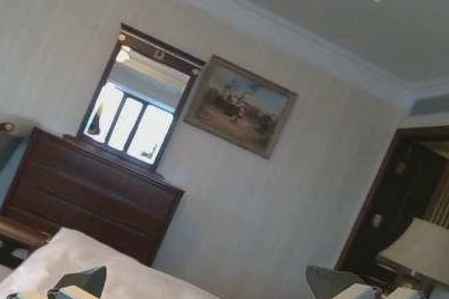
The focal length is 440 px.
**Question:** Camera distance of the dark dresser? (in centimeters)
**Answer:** 316

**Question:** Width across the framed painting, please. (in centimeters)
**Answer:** 83

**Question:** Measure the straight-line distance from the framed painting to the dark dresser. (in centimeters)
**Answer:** 146

